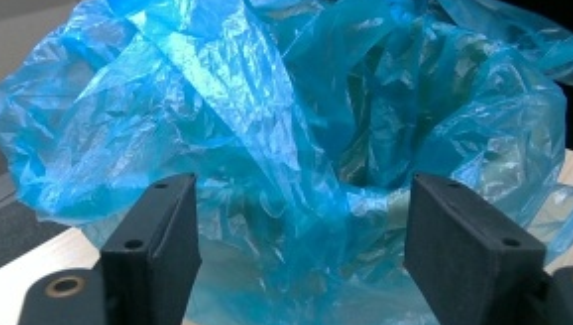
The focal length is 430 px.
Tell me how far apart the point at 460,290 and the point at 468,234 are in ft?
0.037

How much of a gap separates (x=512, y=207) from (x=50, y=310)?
17.4 cm

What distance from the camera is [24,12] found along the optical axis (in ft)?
4.361

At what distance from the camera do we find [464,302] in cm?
8.1

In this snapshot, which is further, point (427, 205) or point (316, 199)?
point (316, 199)

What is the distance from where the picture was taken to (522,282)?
0.073 meters

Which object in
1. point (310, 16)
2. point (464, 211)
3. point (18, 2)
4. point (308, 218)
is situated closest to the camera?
point (464, 211)

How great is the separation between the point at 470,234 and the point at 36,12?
1.600 meters

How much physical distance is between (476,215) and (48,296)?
0.077 m

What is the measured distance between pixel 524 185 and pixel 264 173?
11.4 cm

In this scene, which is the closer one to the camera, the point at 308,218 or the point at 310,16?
the point at 308,218

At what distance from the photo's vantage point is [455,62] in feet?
0.843

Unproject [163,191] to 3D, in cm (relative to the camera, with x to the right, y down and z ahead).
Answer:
(-2.7, 0.6, 9.3)

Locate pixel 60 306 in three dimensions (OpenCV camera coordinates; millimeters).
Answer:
(-33, 21, 61)

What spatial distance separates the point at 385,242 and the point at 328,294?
0.030m

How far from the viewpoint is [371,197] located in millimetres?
151

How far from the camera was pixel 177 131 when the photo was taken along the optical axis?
0.526ft

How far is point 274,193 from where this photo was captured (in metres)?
0.141

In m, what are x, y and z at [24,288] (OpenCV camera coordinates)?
(-0.226, 0.109, 0.358)

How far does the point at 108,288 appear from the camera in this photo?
0.070 meters

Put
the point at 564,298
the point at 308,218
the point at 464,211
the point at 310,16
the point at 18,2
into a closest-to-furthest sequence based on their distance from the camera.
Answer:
the point at 564,298
the point at 464,211
the point at 308,218
the point at 310,16
the point at 18,2

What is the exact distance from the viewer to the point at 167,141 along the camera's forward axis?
16.0 centimetres

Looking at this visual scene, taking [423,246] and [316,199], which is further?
[316,199]
